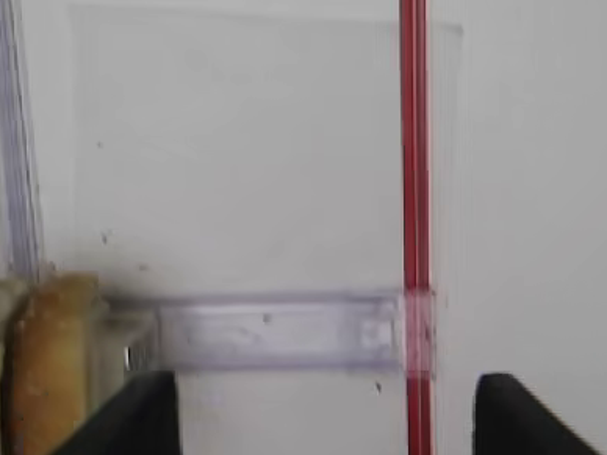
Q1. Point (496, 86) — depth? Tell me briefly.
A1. Somewhere near 29.9 cm.

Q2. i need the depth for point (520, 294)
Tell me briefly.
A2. It's roughly 31.3 cm from the lens.

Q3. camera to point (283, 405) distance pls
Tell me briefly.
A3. 33.0 cm, roughly.

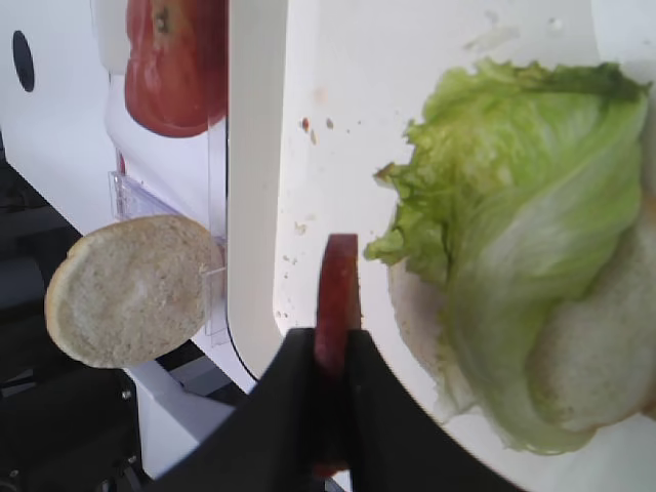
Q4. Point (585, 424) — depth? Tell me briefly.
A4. Somewhere near 14.6 cm.

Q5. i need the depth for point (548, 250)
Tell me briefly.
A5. It's roughly 12.1 cm from the lens.

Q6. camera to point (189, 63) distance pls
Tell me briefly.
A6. 20.8 cm, roughly.

